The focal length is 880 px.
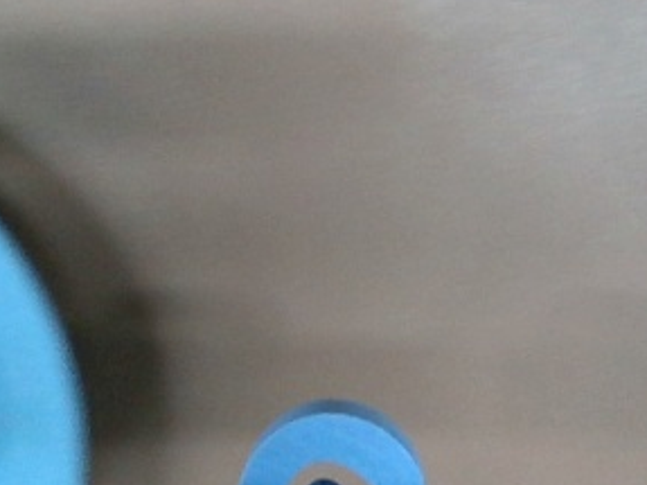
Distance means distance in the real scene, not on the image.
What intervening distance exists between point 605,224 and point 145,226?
0.132m

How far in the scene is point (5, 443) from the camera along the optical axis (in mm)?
263

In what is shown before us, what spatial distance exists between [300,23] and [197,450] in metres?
0.131

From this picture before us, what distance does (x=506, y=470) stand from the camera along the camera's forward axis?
26.1 cm

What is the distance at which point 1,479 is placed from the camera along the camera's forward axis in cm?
26.6

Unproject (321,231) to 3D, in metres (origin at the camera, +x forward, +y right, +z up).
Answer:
(0.252, 0.000, 0.003)

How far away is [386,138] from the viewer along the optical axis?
0.804 feet

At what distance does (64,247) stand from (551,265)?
0.142 m

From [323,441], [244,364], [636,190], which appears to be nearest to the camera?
[323,441]

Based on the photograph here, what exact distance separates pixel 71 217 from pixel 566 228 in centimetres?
14.3

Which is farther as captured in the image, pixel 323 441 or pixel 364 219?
pixel 364 219

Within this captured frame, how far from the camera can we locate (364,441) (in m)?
0.142

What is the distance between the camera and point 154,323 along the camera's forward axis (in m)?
0.262

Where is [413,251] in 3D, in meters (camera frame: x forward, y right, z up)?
(0.251, 0.026, -0.003)

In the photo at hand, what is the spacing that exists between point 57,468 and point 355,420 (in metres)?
0.137

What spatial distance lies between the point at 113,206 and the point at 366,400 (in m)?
0.093

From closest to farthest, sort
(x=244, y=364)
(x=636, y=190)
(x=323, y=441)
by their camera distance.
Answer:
(x=323, y=441) < (x=636, y=190) < (x=244, y=364)

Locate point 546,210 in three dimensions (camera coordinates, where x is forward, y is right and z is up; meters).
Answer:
(0.245, 0.064, 0.009)

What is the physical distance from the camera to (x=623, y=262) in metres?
0.246

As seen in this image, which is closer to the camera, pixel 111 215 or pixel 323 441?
pixel 323 441

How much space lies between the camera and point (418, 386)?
0.849 feet

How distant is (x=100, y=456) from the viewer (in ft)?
0.895

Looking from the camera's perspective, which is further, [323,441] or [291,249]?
[291,249]
